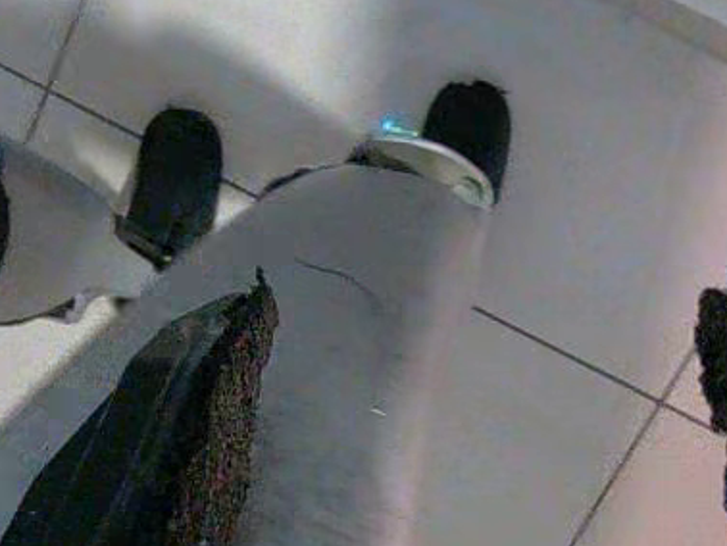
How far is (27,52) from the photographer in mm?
642

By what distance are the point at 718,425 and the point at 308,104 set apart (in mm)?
547

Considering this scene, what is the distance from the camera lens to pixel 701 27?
1.729ft

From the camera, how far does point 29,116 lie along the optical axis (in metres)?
0.65

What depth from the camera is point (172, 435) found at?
81mm

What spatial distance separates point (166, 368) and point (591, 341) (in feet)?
1.92

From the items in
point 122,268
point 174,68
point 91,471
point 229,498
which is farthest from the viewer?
point 174,68

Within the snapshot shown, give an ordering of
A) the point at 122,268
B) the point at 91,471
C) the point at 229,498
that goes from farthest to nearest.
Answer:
the point at 122,268 > the point at 229,498 > the point at 91,471

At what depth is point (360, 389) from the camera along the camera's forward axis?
0.447 feet

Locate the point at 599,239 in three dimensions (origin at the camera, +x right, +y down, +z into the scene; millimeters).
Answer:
(190, -27, 615)

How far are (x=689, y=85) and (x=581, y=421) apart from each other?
0.29 m

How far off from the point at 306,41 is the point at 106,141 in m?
0.19

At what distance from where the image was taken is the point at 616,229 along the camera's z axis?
2.007 ft

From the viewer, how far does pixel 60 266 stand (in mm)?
434

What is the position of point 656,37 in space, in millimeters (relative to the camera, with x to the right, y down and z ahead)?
(227, -182, 580)

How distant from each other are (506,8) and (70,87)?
359mm

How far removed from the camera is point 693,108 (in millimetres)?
586

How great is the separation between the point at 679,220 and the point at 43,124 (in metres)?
0.53

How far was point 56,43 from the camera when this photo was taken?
0.64 meters

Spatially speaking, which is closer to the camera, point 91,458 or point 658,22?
point 91,458

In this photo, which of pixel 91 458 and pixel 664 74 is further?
pixel 664 74

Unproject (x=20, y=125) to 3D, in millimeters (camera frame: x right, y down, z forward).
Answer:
(-281, -122, 654)

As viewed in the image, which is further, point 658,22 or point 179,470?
point 658,22
